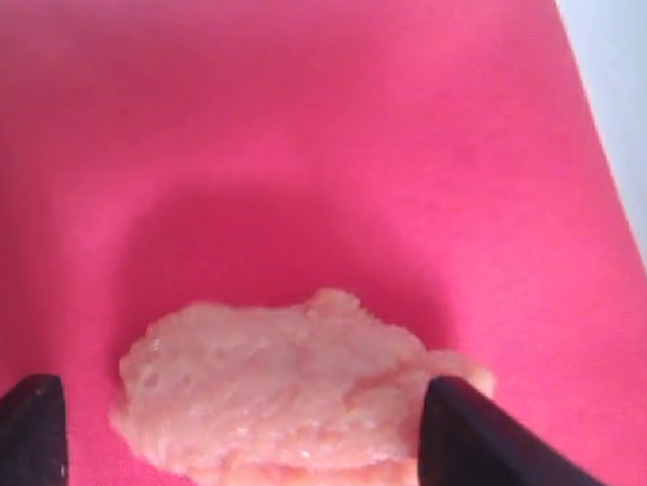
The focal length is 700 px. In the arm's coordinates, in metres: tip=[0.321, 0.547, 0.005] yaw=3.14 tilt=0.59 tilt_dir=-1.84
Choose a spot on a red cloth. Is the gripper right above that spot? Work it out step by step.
Red cloth: at (26, 174)
Spot straight below the gripper: (237, 418)
Gap right in the picture ≈ -0.040 m
Gap up in the picture ≈ 0.047 m
Picture right, in the arm's axes = (cos(yaw), sin(yaw)) = (cos(3.14), sin(3.14)) = (-1.000, 0.002)
Picture up, in the arm's axes = (-sin(yaw), cos(yaw)) = (-0.002, -1.000)
Move = gap right · picture right + gap up · picture up = -0.040 · (-1.000, 0.002) + 0.047 · (-0.002, -1.000) = (0.040, -0.047) m
Goal = tip + move = (0.321, 0.547) + (0.040, -0.047) = (0.361, 0.500) m
Distance to move = √(0.040² + (-0.047)²) = 0.062 m
Lined up (within 0.02 m)? 0.062 ≥ 0.02, so no
